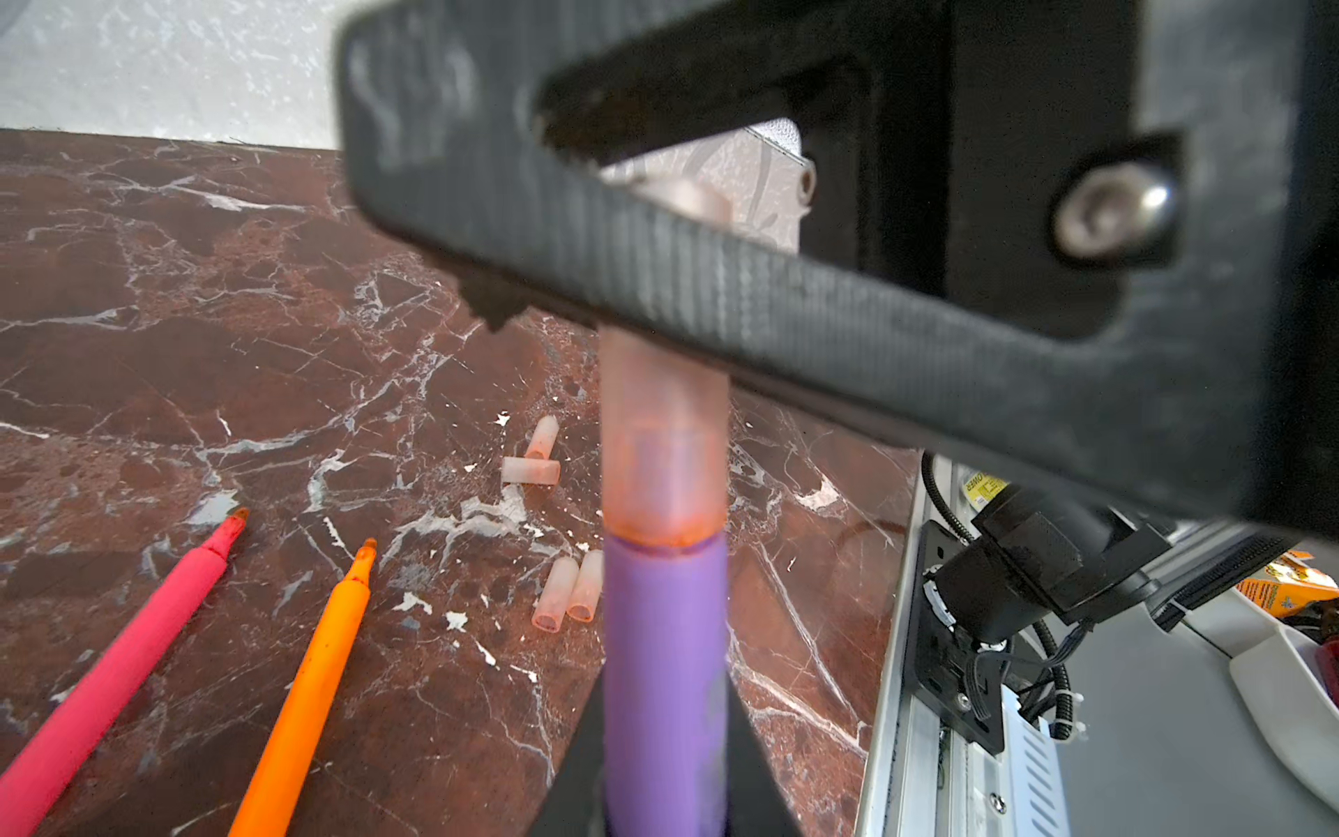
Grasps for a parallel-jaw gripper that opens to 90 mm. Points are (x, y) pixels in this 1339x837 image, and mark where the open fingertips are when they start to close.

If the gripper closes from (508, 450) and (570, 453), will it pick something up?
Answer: Yes

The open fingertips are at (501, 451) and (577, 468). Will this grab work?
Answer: Yes

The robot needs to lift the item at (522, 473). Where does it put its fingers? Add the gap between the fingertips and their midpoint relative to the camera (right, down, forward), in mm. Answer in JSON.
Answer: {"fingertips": [[509, 448], [567, 457]], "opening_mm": 40, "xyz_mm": [-90, 24, 330]}

